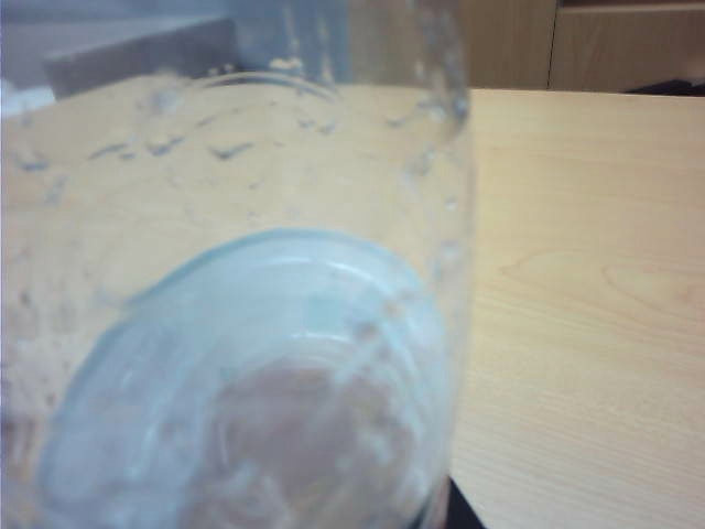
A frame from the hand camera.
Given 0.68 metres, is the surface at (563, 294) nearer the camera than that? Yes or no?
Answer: Yes.
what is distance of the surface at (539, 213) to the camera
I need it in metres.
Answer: ~0.370 metres.
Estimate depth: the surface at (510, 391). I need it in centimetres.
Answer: ~23.1 centimetres.
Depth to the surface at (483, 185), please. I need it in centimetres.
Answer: ~41.7 centimetres.
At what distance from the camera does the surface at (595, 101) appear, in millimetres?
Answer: ~583 millimetres.
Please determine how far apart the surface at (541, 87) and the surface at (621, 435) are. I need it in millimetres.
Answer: ~1185 millimetres.
